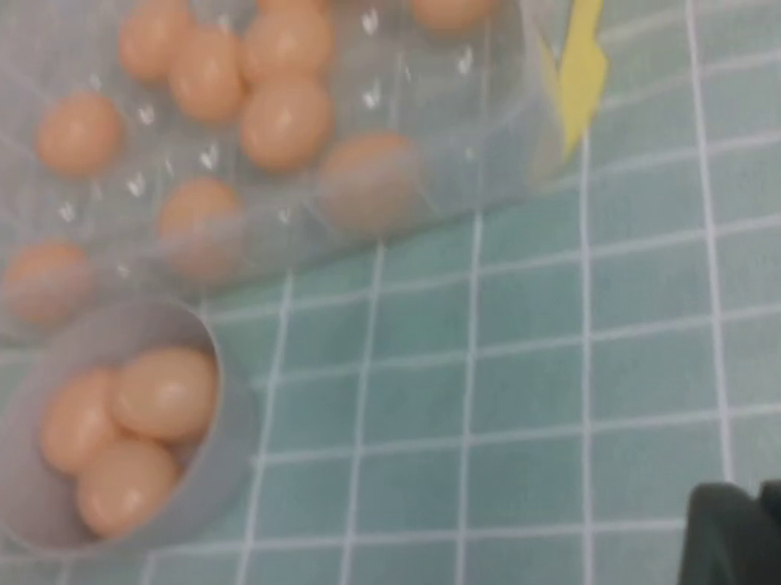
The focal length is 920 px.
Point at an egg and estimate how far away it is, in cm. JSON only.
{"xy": [82, 129], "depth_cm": 51.4}
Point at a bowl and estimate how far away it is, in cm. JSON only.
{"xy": [32, 497], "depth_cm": 40.9}
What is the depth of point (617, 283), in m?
0.359
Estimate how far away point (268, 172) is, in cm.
47.2
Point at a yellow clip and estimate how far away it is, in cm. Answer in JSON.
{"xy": [576, 82], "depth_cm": 41.0}
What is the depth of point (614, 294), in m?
0.358
